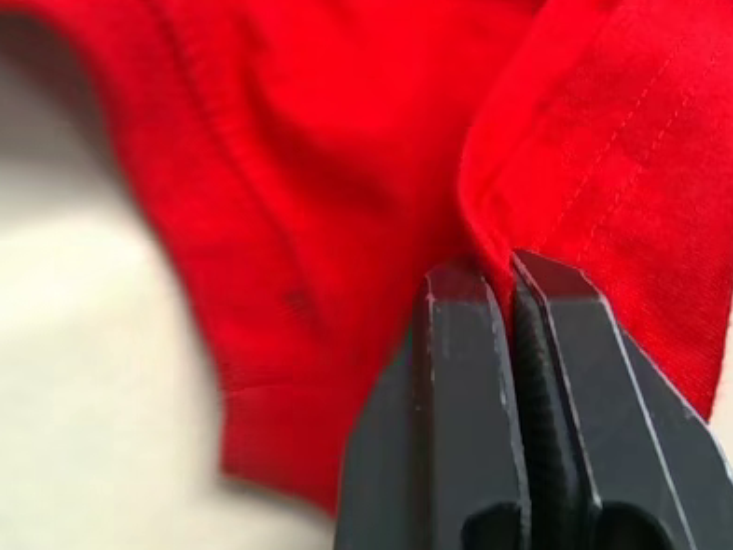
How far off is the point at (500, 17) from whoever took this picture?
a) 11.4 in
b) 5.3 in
b
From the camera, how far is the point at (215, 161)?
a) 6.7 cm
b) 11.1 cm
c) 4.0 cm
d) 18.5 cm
b
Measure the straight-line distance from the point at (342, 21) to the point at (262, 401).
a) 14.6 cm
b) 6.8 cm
b
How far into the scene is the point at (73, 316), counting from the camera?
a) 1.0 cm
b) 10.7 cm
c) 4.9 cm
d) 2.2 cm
b
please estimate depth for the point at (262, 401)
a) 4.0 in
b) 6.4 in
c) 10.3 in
a
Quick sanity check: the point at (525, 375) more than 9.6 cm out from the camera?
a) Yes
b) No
b
